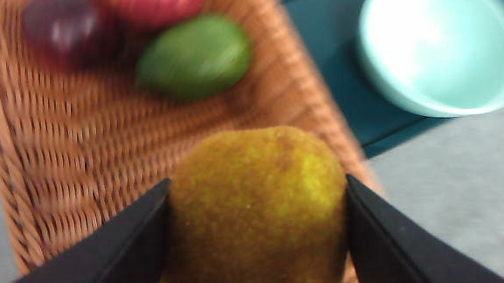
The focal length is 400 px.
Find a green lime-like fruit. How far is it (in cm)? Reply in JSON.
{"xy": [201, 57], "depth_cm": 26.1}
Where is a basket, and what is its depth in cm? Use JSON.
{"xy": [80, 142], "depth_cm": 27.6}
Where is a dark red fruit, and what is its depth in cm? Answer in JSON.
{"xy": [71, 31], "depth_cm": 24.9}
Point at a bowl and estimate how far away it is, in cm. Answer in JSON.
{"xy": [443, 42], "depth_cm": 34.9}
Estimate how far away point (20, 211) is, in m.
0.214
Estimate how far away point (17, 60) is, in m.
0.260
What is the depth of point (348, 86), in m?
0.331
